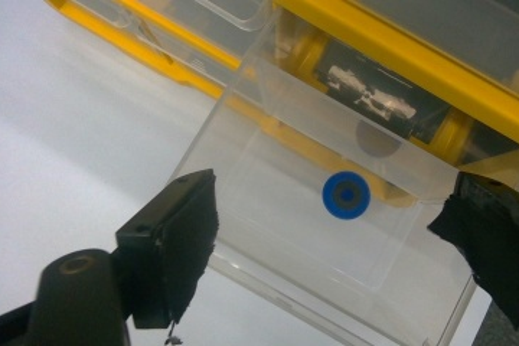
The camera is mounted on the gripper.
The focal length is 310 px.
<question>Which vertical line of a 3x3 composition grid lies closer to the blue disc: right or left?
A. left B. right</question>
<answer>B</answer>
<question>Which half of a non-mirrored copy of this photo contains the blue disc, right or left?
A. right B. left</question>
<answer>A</answer>
